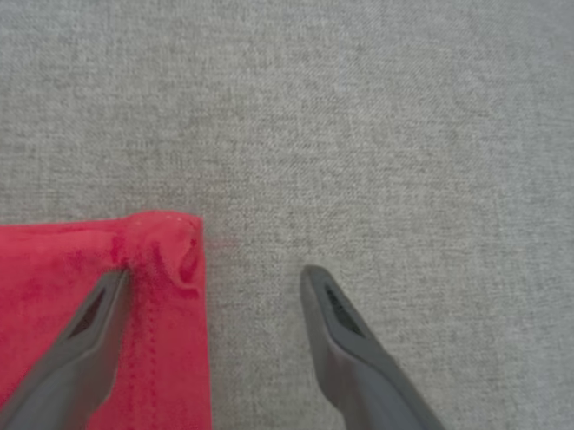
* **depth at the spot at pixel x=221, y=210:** 0.110 metres
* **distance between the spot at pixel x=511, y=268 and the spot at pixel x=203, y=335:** 0.092 metres
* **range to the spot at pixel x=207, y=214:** 0.108 metres
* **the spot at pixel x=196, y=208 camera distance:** 0.108 metres
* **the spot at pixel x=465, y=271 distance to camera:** 0.126 metres
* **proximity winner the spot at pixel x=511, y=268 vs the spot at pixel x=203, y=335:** the spot at pixel x=203, y=335
